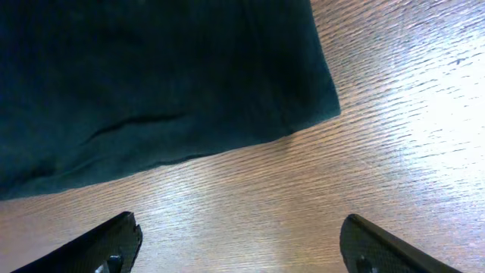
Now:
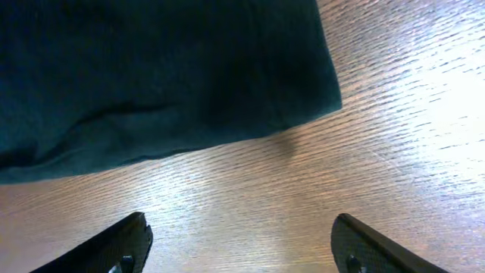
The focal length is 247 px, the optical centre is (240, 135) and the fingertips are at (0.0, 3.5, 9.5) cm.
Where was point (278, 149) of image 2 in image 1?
[276, 157]
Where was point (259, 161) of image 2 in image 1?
[259, 167]
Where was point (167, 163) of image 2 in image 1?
[174, 169]
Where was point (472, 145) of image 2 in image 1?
[448, 155]
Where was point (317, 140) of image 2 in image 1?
[311, 149]
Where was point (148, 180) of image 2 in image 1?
[155, 185]
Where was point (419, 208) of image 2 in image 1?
[404, 212]
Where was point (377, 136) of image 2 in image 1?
[365, 145]
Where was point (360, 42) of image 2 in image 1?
[347, 65]
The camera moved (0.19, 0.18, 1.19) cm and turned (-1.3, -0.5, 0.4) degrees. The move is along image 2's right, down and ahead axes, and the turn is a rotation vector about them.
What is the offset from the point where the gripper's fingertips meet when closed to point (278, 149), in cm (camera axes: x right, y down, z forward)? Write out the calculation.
Match in image 1: (276, 157)
Lens distortion: small
With the camera's turn undone = (276, 157) rotated by (1.3, 0.5, -0.4) degrees = (278, 151)
Parallax in y = 151 − 149 = 2 px, too small to triangulate
Depth ≈ 11.8 cm
Right of the camera = (x − centre x) × depth / focal length = (278 − 240) × 11.8 / 247 = 1.8 cm
Down from the camera = (y − centre y) × depth / focal length = (149 − 135) × 11.8 / 247 = 0.7 cm
Offset = (right, down, depth) − fingertips = (1.8, 0.7, 11.8) − (0.0, 3.5, 9.5) = (1.8, -2.8, 2.3) cm
Between the fingers? no
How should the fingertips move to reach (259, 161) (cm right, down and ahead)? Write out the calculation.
Match in image 1: (259, 167)
Lens distortion: small
With the camera's turn undone = (259, 167) rotated by (1.3, 0.5, -0.4) degrees = (261, 161)
Parallax in x = 261 − 259 = 2 px, too small to triangulate
Depth ≈ 12.4 cm
Right of the camera = (x − centre x) × depth / focal length = (259 − 240) × 12.4 / 247 = 1.0 cm
Down from the camera = (y − centre y) × depth / focal length = (161 − 135) × 12.4 / 247 = 1.3 cm
Offset = (right, down, depth) − fingertips = (1.0, 1.3, 12.4) − (0.0, 3.5, 9.5) = (1.0, -2.2, 2.9) cm
Between the fingers? no
